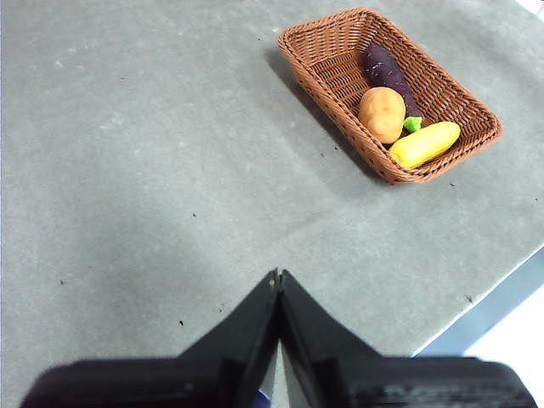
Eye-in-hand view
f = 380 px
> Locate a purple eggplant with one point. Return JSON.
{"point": [388, 75]}
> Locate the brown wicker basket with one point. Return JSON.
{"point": [340, 71]}
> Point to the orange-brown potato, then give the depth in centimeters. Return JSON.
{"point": [382, 114], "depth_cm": 47.8}
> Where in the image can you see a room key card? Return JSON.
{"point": null}
